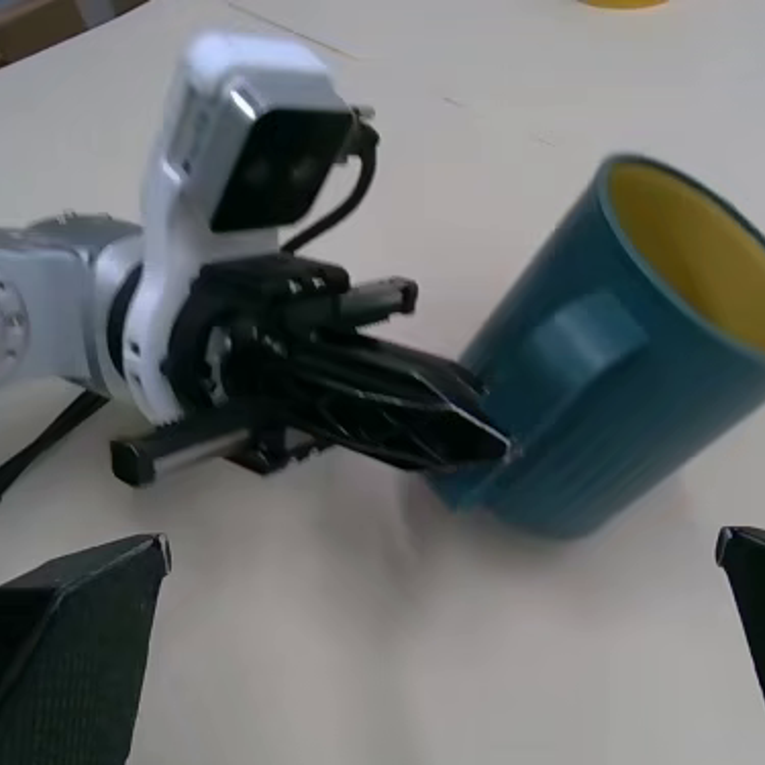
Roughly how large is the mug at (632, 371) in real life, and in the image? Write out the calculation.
Real size ≈ 11.7 cm
Endpoints: (519, 526), (744, 218)
Apparent size = √((744 − 519)² + (526 − 218)²) = 381 px
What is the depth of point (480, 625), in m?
0.272
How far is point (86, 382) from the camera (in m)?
0.276
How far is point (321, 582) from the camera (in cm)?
28.9
